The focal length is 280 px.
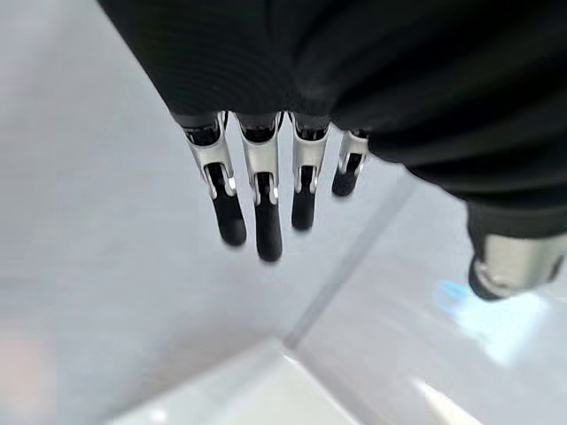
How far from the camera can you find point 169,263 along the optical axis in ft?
1.623

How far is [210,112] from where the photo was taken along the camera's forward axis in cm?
7.1

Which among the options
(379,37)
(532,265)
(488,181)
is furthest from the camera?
(532,265)

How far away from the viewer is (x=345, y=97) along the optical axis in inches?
2.07

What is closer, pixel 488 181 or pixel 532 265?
pixel 488 181

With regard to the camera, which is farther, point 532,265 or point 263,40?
point 532,265

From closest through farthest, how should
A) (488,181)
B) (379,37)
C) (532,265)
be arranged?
(379,37)
(488,181)
(532,265)

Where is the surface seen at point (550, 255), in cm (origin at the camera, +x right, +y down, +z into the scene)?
(10.2, 1.0, 10.8)

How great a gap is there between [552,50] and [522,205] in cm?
4.3

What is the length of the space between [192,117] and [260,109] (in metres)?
0.024

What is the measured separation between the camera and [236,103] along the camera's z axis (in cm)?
6.4

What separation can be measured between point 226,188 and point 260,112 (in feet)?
0.211

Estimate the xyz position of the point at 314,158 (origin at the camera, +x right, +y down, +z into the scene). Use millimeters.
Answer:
(11, -31, 124)

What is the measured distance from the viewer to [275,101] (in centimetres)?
6.2

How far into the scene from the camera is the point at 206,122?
0.086 meters

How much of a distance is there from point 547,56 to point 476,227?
7.2cm

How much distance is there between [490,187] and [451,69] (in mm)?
38

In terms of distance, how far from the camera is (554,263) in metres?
0.116

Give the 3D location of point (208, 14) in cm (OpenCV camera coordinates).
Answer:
(-1.3, -3.5, 4.4)

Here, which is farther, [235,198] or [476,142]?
[235,198]

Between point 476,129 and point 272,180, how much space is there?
9.6cm

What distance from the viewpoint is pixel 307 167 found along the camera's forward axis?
128 millimetres

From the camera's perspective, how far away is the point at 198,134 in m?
0.096
